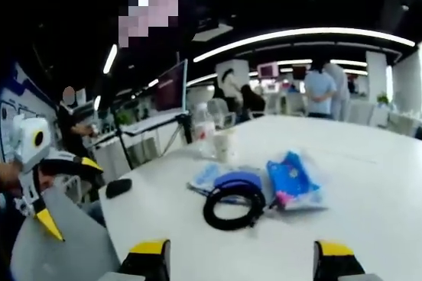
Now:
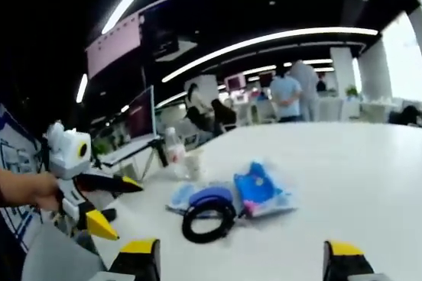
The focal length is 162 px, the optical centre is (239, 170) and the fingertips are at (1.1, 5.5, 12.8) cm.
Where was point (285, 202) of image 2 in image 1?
[320, 200]
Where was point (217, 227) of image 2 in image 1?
[243, 215]
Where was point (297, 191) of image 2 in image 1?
[329, 190]
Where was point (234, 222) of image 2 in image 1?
[263, 212]
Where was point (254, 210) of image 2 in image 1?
[287, 202]
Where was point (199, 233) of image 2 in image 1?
[221, 218]
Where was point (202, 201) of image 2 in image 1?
[230, 185]
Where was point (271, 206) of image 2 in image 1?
[305, 201]
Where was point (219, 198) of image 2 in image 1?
[248, 183]
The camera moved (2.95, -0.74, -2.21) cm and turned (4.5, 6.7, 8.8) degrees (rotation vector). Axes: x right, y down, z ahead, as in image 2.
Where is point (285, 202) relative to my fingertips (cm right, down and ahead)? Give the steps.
Match in image 1: (320, 200)
Lens distortion: too large to triangulate
Depth ≈ 27.3 cm
Right of the camera ≈ 8.2 cm
Down from the camera ≈ 5.6 cm
From the fingertips = (right, down, depth) − fingertips = (8.2, 5.6, 27.3) − (1.1, 5.5, 12.8) = (7.1, 0.1, 14.5) cm
Would closing now pinch that exact spot? no
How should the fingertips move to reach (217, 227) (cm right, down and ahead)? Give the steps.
Match in image 1: (243, 215)
Lens distortion: too large to triangulate
Depth ≈ 26.9 cm
Right of the camera ≈ -3.8 cm
Down from the camera ≈ 10.0 cm
From the fingertips = (right, down, depth) − fingertips = (-3.8, 10.0, 26.9) − (1.1, 5.5, 12.8) = (-4.9, 4.5, 14.1) cm
Would closing now pinch that exact spot? no
